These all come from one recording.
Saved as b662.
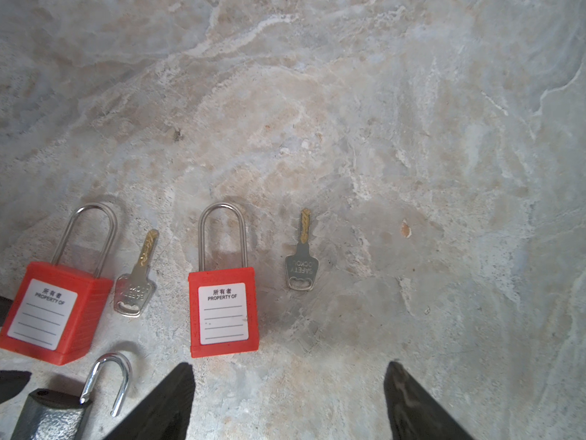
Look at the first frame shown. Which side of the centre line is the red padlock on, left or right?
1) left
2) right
1
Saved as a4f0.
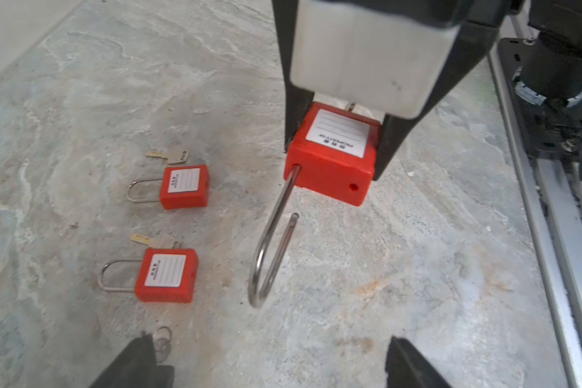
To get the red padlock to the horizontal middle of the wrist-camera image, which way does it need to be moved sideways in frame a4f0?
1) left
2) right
2
